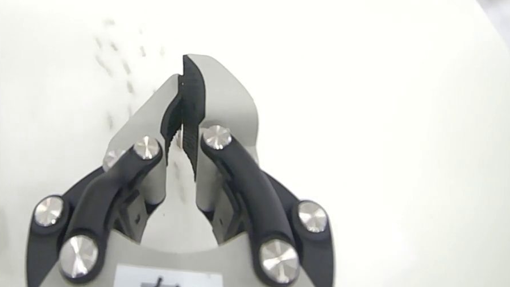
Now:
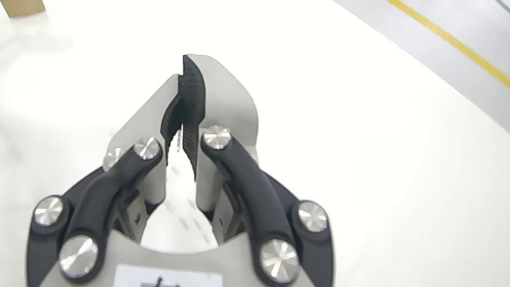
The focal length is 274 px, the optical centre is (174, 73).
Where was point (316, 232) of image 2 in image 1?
on the gripper
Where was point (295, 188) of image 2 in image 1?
[384, 162]
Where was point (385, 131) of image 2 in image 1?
[483, 126]
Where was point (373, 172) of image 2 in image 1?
[464, 167]
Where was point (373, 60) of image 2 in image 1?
[484, 44]
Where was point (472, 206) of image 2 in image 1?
out of view
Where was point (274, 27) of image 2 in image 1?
out of view
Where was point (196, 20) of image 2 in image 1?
out of view
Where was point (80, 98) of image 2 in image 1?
out of view
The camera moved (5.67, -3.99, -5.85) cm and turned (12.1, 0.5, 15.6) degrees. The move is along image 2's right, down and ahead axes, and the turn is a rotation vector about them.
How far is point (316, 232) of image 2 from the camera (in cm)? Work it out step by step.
Same point in image 1: it moves with the camera, so can't triangulate
Depth ≈ 6.1 cm
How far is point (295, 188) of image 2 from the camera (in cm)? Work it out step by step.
Same point in image 1: (384, 162)
Lens distortion: small
Corrected for the turn = (384, 162) rotated by (-12.1, -0.5, -15.6) degrees = (421, 163)
Disparity in x = 421 − 295 = 126 px
Pixels from centre = 421 − 174 = 247 px
Depth = (focal length × move right − pixels from centre × move ahead) ÷ disparity = (274 × 5.67 − 247 × (-5.85)) ÷ 126 = (1553.58 − (-1444.95)) ÷ 126 = 2998.53 ÷ 126 = 23.8 cm
